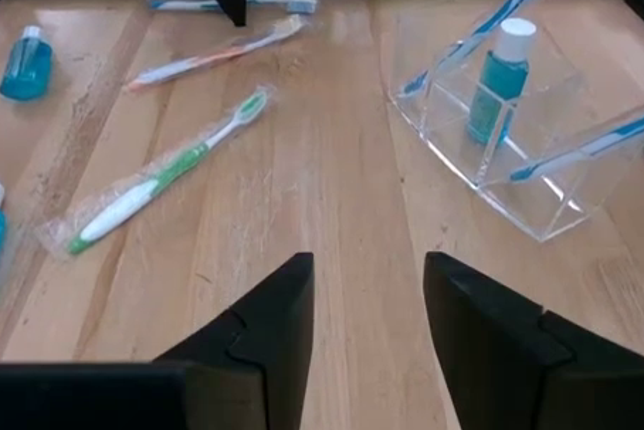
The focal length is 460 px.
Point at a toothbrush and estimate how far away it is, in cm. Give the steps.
Pixel: (143, 193)
Opposite edges: (69, 250), (267, 96)
Span in the image = sqrt((267 - 69)^2 + (250 - 96)^2) = 251 px
True span ≈ 18.4 cm
Distance = focal length * true span / span in the image = 460 * 18.4 / 251 = 33.7 cm
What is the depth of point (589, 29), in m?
0.484
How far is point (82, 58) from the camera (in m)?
0.441
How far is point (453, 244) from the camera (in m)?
0.297
